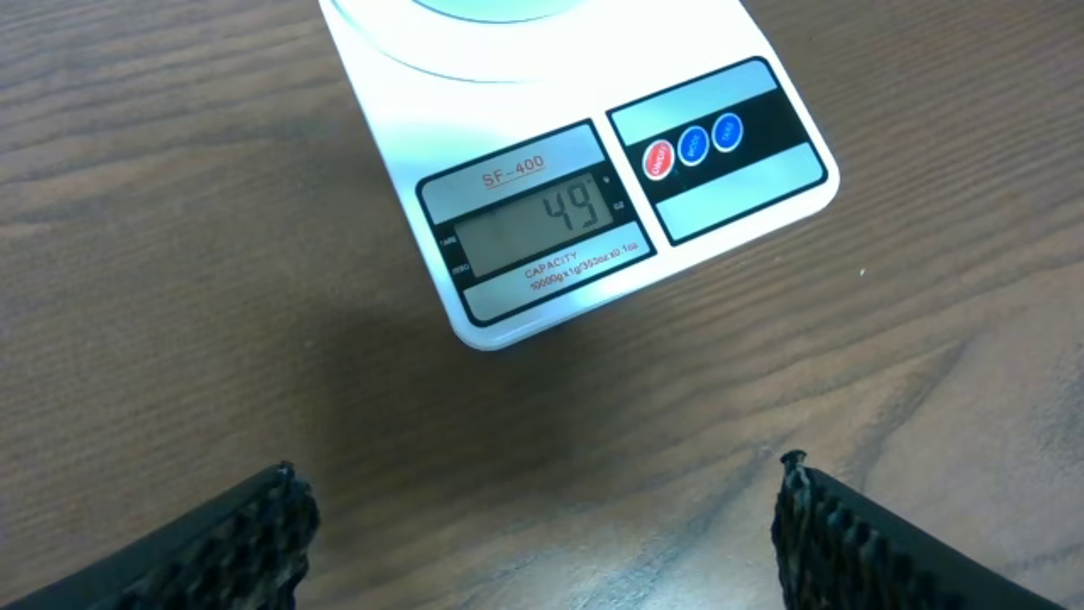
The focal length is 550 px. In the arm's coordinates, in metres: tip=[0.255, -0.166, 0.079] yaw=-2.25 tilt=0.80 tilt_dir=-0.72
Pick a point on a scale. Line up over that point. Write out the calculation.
Scale: at (600, 143)
Going straight down, the gripper lands at: (530, 501)
Error right in the picture ~ 0.021 m
Error up in the picture ~ 0.121 m
Picture right, in the arm's axes = (cos(yaw), sin(yaw)) = (cos(-2.25), sin(-2.25)) = (-0.628, -0.778)
Picture up, in the arm's axes = (-sin(yaw), cos(yaw)) = (0.778, -0.628)
Move = error right * picture right + error up * picture up = 0.021 * (-0.628, -0.778) + 0.121 * (0.778, -0.628) = (0.081, -0.092) m
Goal = tip + move = (0.255, -0.166) + (0.081, -0.092) = (0.336, -0.258) m
Distance to move = sqrt(0.081**2 + (-0.092)**2) = 0.123 m
Lined up before moving (within 0.02 m)? 0.123 >= 0.02, so no
